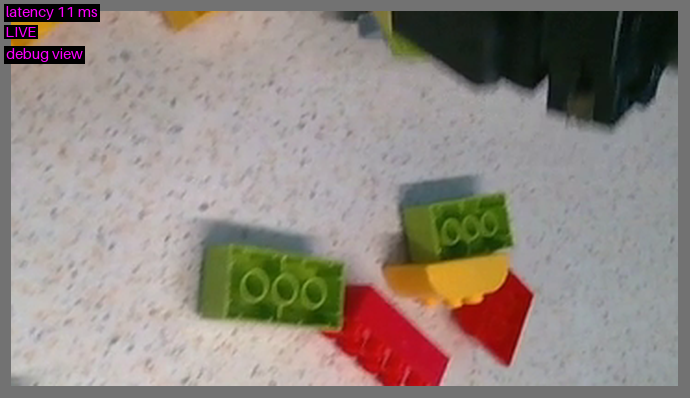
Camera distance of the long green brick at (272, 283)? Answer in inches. The distance between the lens and the long green brick at (272, 283) is 12.2 inches.
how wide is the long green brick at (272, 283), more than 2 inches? no
